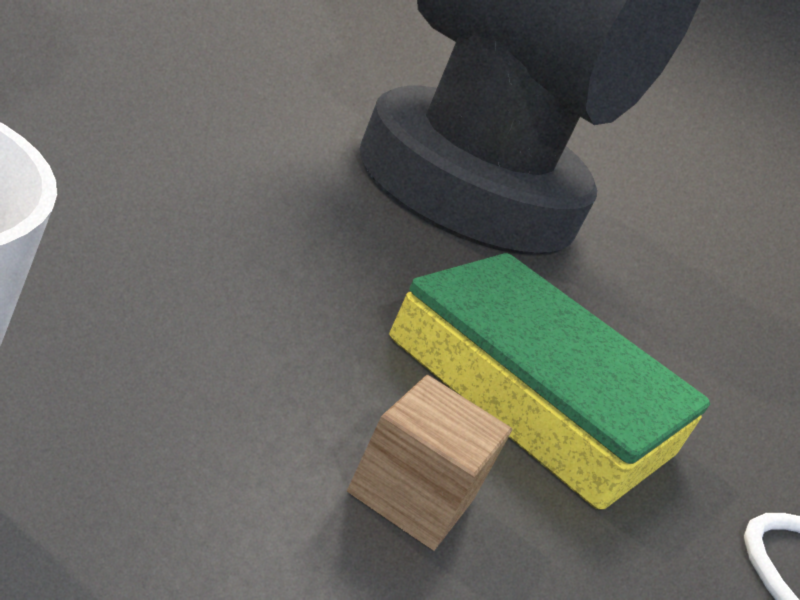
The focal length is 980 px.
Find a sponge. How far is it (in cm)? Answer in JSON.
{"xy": [549, 374], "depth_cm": 36.3}
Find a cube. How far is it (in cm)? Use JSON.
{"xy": [428, 460], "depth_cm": 29.6}
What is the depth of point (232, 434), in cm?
31.7
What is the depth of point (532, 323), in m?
0.392
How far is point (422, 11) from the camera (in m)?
0.516
